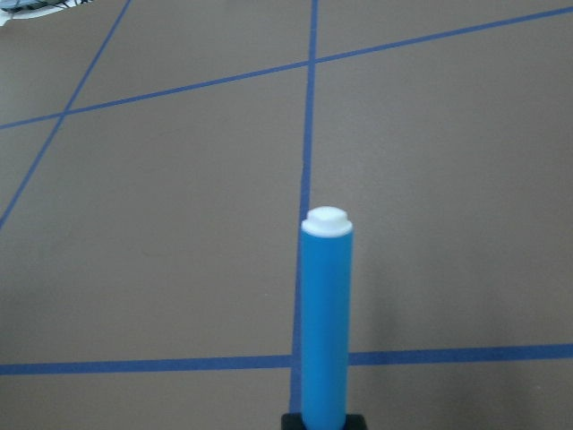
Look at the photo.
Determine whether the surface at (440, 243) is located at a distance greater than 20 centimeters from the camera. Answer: Yes
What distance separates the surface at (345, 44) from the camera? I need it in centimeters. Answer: Around 56 centimeters
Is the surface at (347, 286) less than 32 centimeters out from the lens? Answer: Yes
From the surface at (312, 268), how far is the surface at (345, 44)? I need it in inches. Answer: Around 20 inches
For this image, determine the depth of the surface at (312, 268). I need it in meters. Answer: Around 0.13 meters
